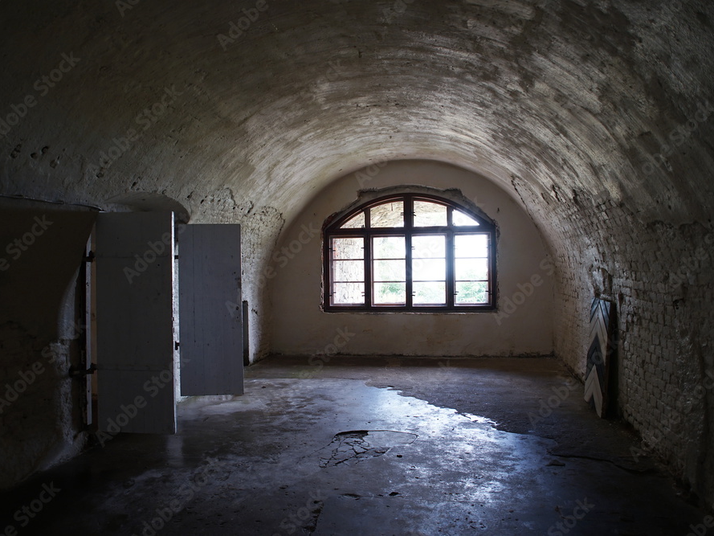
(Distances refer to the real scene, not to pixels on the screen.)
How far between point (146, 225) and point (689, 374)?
411 cm

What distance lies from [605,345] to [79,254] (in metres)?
4.81

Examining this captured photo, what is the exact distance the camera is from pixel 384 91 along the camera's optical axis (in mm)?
5182

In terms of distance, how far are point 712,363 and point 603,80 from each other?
1.82 m

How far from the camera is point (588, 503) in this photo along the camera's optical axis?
347 cm

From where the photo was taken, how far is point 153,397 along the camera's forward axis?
4.43m

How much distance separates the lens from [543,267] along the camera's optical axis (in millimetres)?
8394

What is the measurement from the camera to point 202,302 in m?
5.28

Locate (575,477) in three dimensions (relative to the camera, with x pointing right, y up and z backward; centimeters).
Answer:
(153, -147, -387)

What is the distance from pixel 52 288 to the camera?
13.3 ft

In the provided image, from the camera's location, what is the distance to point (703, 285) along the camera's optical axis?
3.46 metres

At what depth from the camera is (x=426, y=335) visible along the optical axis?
8609 mm

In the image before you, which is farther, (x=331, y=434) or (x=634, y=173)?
(x=331, y=434)

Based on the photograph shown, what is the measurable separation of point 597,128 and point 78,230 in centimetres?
392

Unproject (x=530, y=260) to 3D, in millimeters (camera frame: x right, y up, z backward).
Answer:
(2646, 110, -8430)

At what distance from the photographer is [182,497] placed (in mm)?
3579

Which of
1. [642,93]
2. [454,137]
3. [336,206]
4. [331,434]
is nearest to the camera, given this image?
[642,93]

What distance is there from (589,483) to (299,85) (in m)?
3.80

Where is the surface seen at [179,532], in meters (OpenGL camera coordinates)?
(-1.02, -1.51, -3.12)

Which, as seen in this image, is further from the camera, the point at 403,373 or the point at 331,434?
the point at 403,373

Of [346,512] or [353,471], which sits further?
[353,471]

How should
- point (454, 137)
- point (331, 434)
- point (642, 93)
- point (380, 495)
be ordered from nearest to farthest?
point (642, 93), point (380, 495), point (331, 434), point (454, 137)

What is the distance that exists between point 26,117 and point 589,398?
17.9 ft
